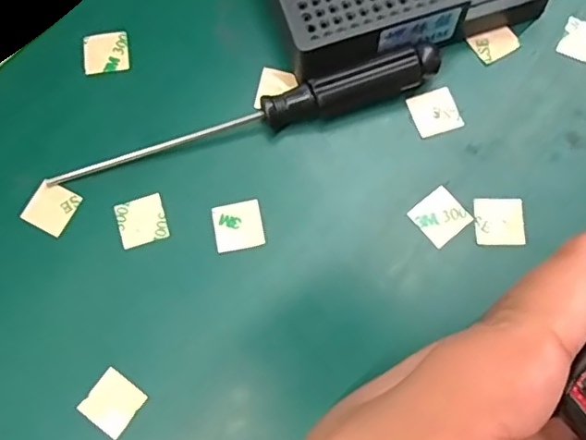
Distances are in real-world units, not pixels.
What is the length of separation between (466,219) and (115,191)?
0.377 ft

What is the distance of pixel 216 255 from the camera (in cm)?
18.7

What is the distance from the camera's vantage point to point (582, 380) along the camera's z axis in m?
0.131

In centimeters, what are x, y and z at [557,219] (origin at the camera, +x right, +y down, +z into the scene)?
(8.4, 0.0, 18.7)

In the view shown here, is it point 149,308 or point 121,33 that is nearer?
point 149,308

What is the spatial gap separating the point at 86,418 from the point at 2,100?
0.112 meters

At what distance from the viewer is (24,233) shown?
192 mm

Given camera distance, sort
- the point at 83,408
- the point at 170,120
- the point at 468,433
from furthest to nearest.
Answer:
the point at 170,120 → the point at 83,408 → the point at 468,433

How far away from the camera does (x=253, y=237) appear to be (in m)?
0.189

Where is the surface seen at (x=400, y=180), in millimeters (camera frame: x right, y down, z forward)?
(35, -13, 192)

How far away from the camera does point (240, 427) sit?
174 mm

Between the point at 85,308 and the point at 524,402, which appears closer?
the point at 524,402

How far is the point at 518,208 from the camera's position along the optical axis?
18.9 centimetres

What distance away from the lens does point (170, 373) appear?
7.02 inches

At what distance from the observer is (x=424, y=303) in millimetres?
181

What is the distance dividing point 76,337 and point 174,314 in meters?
0.031

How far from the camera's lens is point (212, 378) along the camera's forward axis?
178 millimetres

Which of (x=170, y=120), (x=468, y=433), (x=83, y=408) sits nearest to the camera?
(x=468, y=433)

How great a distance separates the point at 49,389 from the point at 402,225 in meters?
0.120

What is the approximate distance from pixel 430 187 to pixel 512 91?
45 mm

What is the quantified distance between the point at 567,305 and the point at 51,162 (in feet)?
0.529

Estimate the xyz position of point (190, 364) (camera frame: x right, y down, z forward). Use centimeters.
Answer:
(-3.1, 4.4, 17.9)

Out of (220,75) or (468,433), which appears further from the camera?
(220,75)
